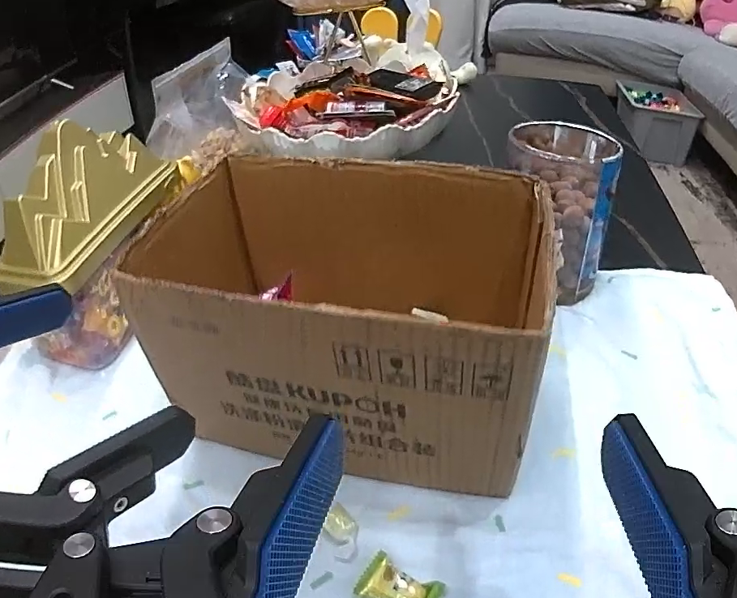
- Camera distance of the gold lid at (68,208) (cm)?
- 37 cm
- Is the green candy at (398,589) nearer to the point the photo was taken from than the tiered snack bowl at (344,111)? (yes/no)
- Yes
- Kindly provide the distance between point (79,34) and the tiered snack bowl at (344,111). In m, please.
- 1.64 m
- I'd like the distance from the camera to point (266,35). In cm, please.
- 212 cm
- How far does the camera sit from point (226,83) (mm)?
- 647 mm
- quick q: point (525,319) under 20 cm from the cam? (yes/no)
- No
